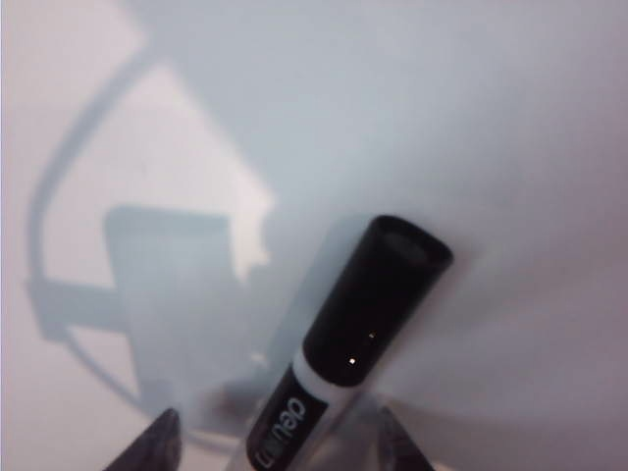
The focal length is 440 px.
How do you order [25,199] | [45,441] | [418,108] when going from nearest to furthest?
1. [418,108]
2. [25,199]
3. [45,441]

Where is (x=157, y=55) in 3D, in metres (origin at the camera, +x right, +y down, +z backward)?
(-0.029, -0.032, -0.081)

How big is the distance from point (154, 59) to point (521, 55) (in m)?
0.063

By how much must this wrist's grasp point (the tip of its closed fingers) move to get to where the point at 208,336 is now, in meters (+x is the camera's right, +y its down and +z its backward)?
(-0.018, -0.013, -0.011)

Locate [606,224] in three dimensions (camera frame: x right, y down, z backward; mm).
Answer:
(50, -2, -78)

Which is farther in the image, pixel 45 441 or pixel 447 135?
pixel 45 441

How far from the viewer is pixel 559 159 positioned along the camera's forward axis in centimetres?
7.5

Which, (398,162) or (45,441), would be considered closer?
(398,162)

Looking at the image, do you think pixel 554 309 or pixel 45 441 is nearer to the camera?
pixel 554 309

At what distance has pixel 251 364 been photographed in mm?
107

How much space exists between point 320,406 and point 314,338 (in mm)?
14

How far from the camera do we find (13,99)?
0.297ft

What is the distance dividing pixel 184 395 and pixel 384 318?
6.5 centimetres

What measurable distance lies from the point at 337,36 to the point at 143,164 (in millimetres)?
46

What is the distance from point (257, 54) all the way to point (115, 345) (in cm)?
8.1

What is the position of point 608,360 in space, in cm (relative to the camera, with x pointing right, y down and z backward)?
(5.7, 2.5, -8.8)

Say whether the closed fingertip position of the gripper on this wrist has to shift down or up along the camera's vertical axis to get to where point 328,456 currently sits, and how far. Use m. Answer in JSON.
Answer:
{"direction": "down", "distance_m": 0.020}

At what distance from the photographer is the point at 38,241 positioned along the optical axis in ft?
0.343

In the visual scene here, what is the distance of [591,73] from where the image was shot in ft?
0.226

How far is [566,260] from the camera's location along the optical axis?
0.268ft

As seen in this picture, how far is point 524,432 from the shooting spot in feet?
0.327

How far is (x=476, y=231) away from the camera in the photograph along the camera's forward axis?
8.3 centimetres

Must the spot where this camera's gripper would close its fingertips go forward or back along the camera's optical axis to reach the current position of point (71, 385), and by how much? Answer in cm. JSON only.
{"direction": "forward", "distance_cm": 2.8}

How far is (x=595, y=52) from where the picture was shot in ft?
0.222

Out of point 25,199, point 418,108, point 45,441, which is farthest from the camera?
point 45,441

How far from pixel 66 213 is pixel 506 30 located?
0.094 m

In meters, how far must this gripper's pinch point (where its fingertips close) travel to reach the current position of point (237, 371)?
0.018
